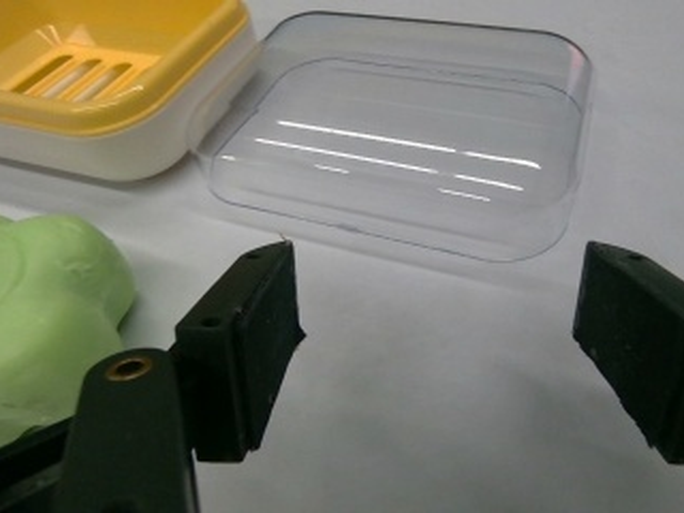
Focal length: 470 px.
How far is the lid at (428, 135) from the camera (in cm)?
18.3
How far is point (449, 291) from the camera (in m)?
0.135
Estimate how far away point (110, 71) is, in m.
0.211
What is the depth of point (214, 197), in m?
0.166
